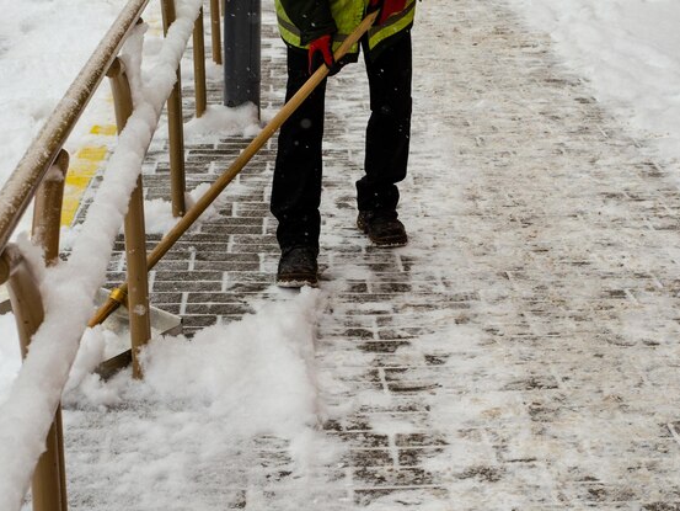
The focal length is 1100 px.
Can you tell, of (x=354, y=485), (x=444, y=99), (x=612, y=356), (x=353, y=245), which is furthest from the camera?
(x=444, y=99)

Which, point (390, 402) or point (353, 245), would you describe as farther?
point (353, 245)

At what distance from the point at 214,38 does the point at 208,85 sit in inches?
16.8

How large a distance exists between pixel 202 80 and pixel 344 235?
1.44 metres

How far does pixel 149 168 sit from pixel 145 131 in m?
2.21

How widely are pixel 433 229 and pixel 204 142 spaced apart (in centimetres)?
149

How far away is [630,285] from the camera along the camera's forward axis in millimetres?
4299

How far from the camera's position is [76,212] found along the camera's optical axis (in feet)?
15.7

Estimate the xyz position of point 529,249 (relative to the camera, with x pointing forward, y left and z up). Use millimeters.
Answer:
(4578, -792, 26)

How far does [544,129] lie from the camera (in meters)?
5.87

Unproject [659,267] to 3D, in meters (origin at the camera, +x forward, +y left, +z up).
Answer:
(4.44, -1.30, -0.05)

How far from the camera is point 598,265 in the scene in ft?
14.6

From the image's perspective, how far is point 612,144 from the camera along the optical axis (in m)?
5.70

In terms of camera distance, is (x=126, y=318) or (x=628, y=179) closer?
(x=126, y=318)

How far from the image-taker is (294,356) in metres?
3.62

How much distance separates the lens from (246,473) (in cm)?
313

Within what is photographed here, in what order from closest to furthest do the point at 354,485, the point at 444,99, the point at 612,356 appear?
the point at 354,485, the point at 612,356, the point at 444,99

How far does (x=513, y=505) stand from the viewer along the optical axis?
3.03 metres

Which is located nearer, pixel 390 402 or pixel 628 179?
pixel 390 402

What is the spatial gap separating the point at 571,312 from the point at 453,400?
797mm

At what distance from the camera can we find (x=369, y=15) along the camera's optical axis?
409 centimetres

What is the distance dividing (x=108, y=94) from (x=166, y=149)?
1.15m

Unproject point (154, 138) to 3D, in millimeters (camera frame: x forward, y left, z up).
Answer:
(5579, 944, 594)
